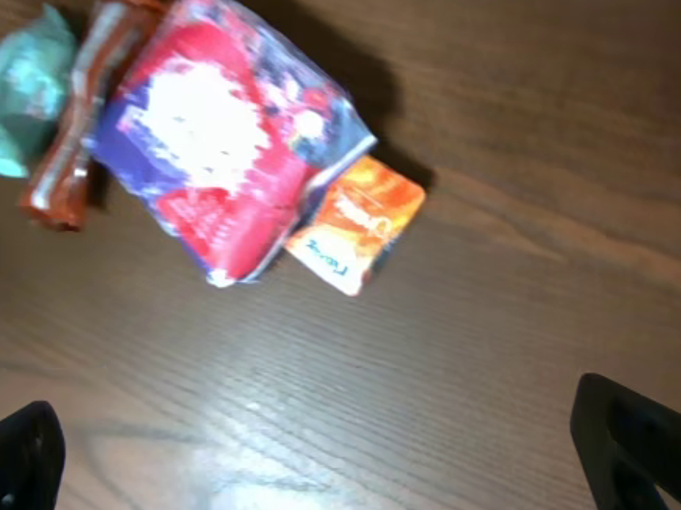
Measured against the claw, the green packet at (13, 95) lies left.
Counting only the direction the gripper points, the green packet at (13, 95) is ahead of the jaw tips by 0.271 m.
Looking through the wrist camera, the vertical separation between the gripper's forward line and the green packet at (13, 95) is 0.024 m up.
